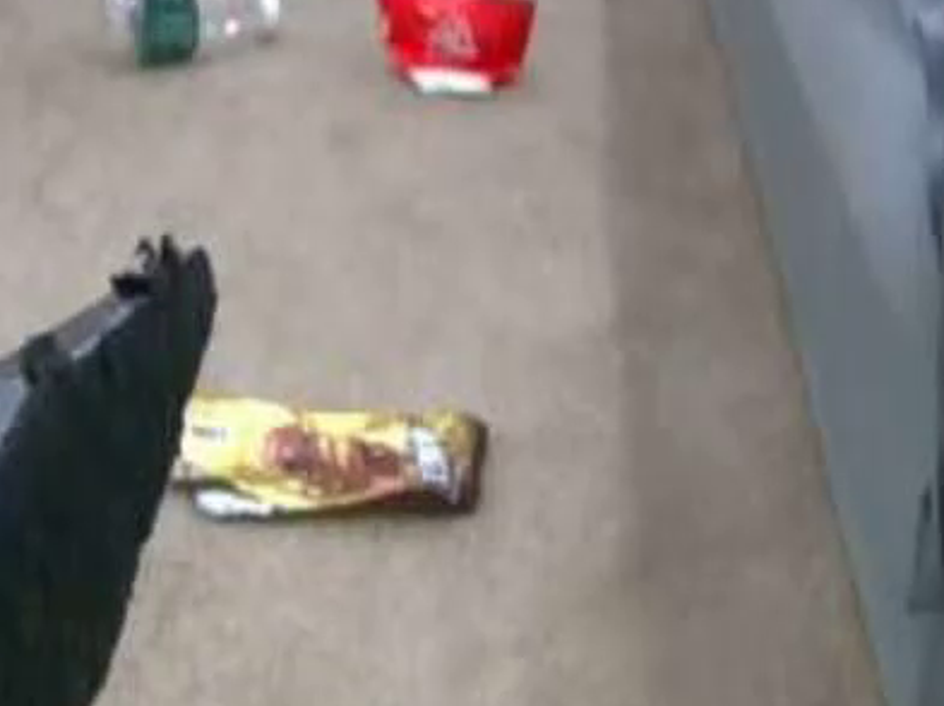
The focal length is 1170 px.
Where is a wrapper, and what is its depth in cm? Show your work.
Location: (335, 459)
Edge pixels: (326, 514), (333, 411)
Span in pixels = √((333 - 326)² + (514 - 411)²) = 103 px
True span ≈ 6.1 cm
Distance = focal length · true span / span in pixels = 1170 · 6.1 / 103 = 69.3 cm
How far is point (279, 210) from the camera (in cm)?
97.8
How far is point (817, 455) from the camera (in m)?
0.796
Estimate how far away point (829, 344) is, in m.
0.692
